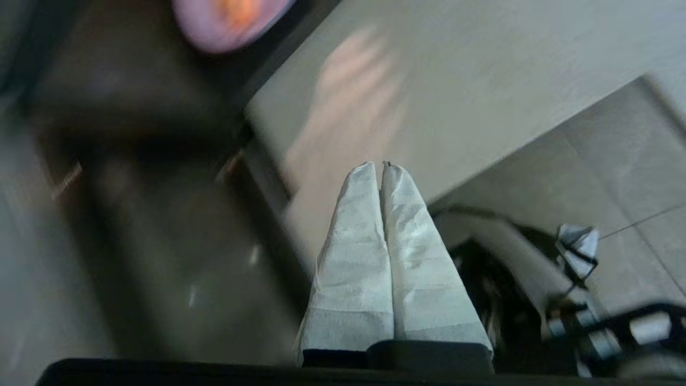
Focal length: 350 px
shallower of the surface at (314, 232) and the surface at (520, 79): The surface at (520, 79).
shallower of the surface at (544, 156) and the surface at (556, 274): The surface at (556, 274).
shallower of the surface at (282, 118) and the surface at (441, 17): The surface at (441, 17).
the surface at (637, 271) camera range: 99.3 cm.
